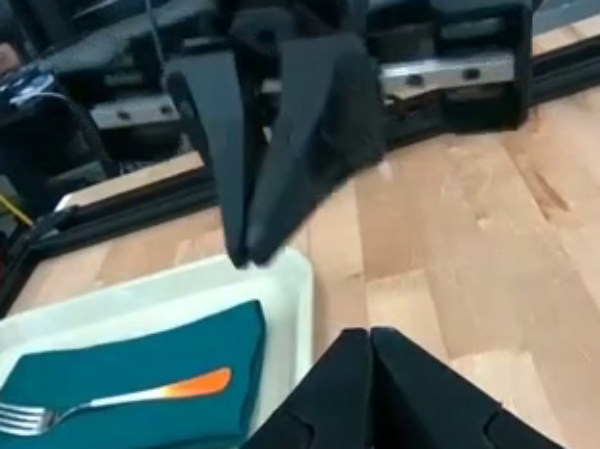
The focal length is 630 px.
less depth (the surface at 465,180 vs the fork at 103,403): the fork at 103,403
